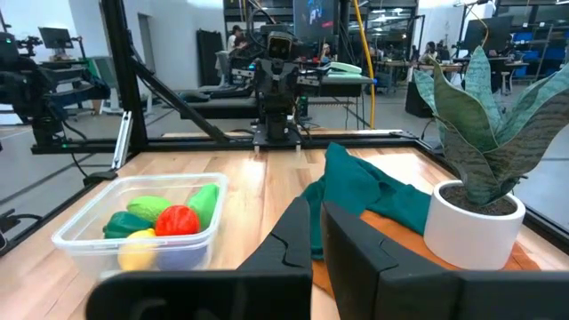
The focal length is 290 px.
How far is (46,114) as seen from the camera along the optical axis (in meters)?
0.71

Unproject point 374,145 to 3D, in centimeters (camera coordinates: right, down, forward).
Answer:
(25.0, -4.5, 78.3)

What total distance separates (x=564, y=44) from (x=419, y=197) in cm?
582.5

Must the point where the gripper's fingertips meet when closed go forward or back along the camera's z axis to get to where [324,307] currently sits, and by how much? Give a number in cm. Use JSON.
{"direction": "forward", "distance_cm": 18.1}

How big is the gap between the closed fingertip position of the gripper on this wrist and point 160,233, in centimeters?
29.4

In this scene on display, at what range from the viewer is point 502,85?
396.0cm

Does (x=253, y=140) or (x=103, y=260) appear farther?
(x=253, y=140)

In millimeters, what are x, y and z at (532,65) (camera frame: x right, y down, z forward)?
(3887, -1498, 4418)

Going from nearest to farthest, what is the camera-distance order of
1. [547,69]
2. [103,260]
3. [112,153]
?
[103,260]
[112,153]
[547,69]

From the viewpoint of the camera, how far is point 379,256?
64 millimetres

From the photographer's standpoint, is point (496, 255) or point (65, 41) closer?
point (496, 255)

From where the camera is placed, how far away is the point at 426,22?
465.5 centimetres

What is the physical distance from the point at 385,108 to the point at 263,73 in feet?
15.60

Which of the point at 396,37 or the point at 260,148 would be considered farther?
the point at 396,37

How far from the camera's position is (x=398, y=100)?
540.6 cm

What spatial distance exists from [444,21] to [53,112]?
5.38 m

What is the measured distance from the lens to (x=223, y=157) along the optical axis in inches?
28.16

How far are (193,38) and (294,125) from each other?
14.853 feet

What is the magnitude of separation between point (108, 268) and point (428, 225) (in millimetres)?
392

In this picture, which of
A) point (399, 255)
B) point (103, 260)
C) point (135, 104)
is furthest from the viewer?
point (135, 104)

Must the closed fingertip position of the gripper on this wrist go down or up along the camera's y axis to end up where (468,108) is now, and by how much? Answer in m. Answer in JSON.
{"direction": "up", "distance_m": 0.071}

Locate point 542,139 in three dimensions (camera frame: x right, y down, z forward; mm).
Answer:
(239, -21, 261)

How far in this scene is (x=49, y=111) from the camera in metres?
0.71

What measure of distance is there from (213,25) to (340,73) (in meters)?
4.23

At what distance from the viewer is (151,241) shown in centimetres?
29.4

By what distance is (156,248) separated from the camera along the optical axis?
29.8cm

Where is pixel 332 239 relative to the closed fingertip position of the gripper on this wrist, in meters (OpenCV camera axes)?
(0.004, 0.004, -0.026)
